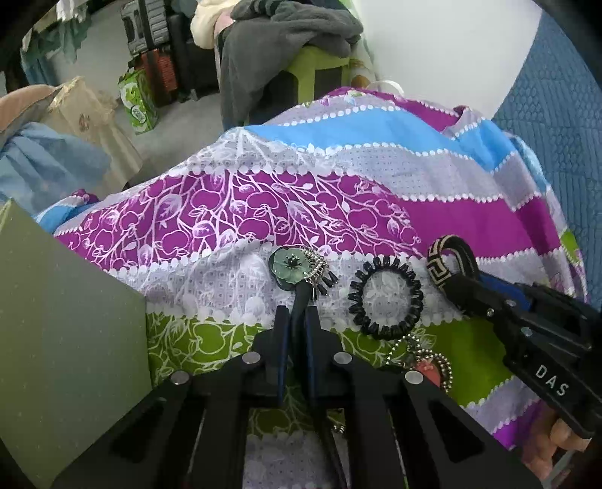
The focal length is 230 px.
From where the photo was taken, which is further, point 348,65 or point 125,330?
point 348,65

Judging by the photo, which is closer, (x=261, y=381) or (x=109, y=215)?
(x=261, y=381)

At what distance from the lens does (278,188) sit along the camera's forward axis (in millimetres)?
159

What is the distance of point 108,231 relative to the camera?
5.12 inches

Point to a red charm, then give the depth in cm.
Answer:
(426,364), 10.8 cm

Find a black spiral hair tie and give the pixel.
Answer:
(385, 297)

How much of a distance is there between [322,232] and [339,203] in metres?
0.028

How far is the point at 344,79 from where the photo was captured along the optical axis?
0.541 m

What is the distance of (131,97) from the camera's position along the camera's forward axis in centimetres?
74.4

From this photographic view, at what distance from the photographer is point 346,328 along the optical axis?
128 mm

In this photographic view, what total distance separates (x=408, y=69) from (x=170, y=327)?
68.7 centimetres

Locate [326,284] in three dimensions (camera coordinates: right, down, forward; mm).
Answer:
(19, 19, 138)

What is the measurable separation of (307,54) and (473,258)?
0.514m

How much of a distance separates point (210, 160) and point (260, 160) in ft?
0.122

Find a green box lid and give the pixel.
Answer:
[67,338]

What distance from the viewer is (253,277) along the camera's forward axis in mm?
132

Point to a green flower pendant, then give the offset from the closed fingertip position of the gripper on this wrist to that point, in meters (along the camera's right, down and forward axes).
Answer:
[289, 268], offset (-0.003, -0.026, 0.004)

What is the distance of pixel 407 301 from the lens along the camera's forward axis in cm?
13.6

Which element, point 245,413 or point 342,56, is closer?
point 245,413

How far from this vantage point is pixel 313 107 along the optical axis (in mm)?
223

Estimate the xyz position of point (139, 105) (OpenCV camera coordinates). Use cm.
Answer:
(-80.2, -75.4, 80.7)

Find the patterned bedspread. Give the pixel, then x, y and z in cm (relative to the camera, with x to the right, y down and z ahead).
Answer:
(263, 210), at (-2.1, -2.7, 14.7)
